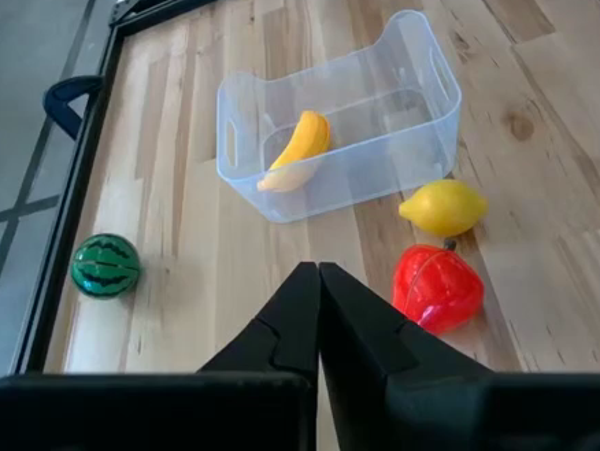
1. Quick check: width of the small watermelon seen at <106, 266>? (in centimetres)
Looks like 6.0cm.
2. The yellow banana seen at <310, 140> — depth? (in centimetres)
The yellow banana seen at <310, 140> sits about 40.9cm away.
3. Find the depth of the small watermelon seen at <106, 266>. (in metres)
Looks like 0.401m.
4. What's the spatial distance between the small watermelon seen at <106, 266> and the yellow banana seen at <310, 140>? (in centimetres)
The distance is about 21.8cm.
